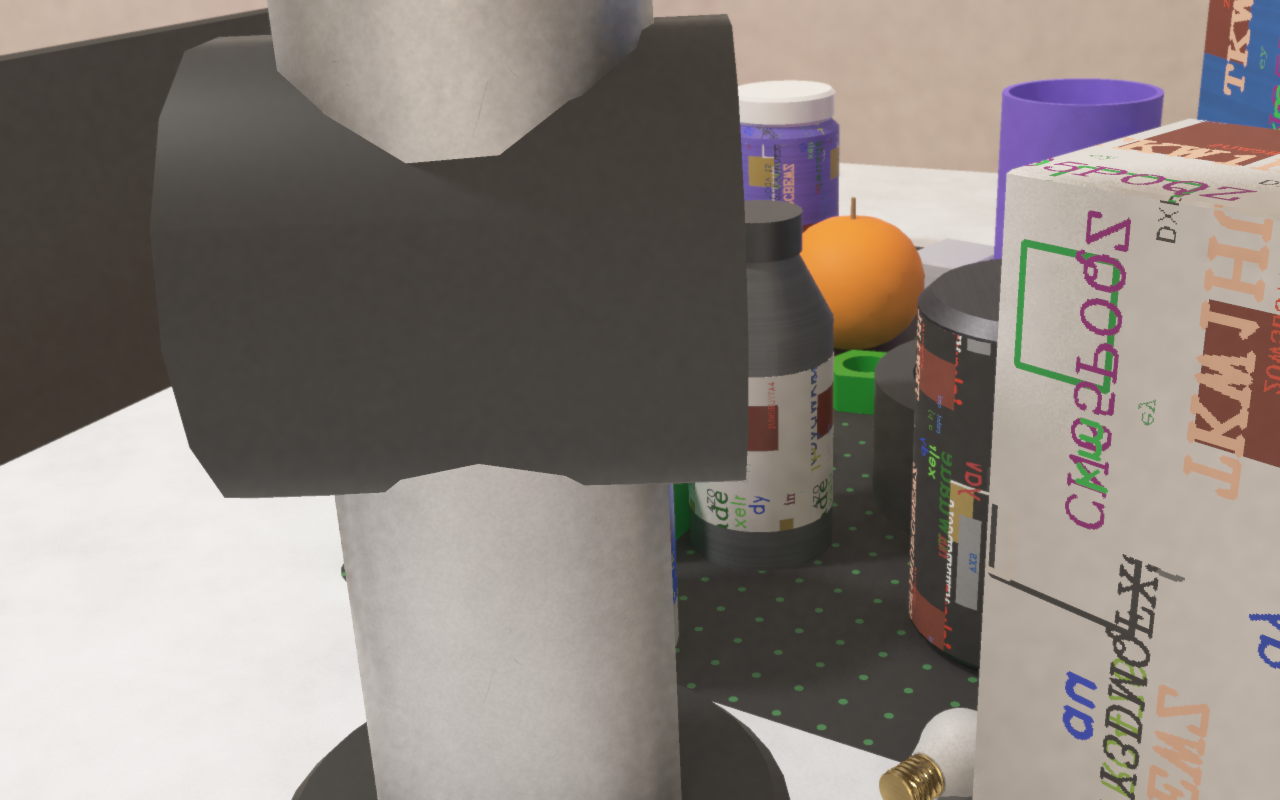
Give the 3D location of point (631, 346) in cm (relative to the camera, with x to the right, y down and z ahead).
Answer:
(-0.1, -0.9, 22.5)

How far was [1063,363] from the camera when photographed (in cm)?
28.3

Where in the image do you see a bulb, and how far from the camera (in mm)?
[937,761], 346 mm

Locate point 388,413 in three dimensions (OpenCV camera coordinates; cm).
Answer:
(-4.2, 0.2, 23.3)

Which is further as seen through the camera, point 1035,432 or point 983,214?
point 983,214

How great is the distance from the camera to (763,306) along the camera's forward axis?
443 mm

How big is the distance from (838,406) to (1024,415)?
30.4 cm

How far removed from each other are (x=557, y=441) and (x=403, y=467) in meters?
0.029

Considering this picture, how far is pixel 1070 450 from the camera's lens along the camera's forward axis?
0.944ft

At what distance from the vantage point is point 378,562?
26.2 cm

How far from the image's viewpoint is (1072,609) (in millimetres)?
299

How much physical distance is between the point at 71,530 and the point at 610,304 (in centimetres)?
37.7

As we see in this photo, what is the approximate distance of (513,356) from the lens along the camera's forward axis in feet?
0.743

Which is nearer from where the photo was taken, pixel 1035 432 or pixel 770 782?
pixel 1035 432

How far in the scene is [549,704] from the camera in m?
0.266

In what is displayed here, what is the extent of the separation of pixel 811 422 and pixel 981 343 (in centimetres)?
9.7

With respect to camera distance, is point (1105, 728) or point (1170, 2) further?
point (1170, 2)

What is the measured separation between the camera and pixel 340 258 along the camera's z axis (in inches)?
8.78
